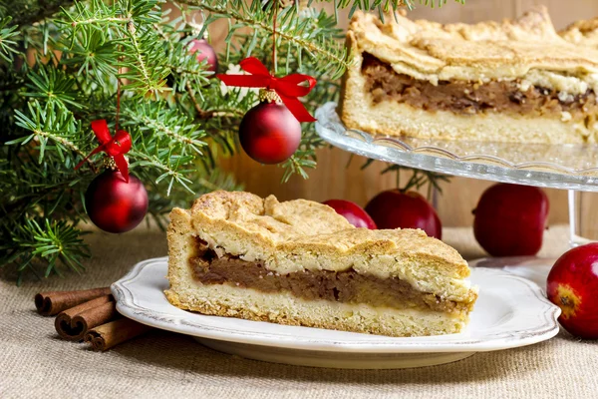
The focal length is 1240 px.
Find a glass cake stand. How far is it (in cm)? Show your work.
Pixel: (477, 159)
Edge pixels: (316, 129), (597, 181)
Size in the image = √((597 − 316)² + (181 − 129)²) = 286 px
Physical size ≈ 17.3 cm
Depth = focal length × physical size / size in the image = 1240 × 17.3 / 286 = 75.0 cm
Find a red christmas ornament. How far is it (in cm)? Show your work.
Pixel: (271, 116)
Edge pixels: (260, 61), (277, 163)
Size in the image = √((277 − 260)² + (163 − 61)²) = 103 px
Physical size ≈ 5.6 cm
Depth = focal length × physical size / size in the image = 1240 × 5.6 / 103 = 67.4 cm
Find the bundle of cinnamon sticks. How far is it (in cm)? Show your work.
Pixel: (88, 317)
Edge pixels: (35, 299), (140, 334)
Size in the image = √((140 − 35)² + (334 − 299)²) = 111 px
Physical size ≈ 5.8 cm
Depth = focal length × physical size / size in the image = 1240 × 5.8 / 111 = 64.8 cm
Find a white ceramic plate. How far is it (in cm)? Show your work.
Pixel: (343, 349)
Edge pixels: (120, 309), (554, 329)
Size in the image = √((554 − 120)² + (329 − 309)²) = 434 px
Physical size ≈ 22.0 cm
Depth = focal length × physical size / size in the image = 1240 × 22.0 / 434 = 62.9 cm
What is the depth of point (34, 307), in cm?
70.2
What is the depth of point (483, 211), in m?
0.846
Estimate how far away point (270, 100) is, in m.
0.672
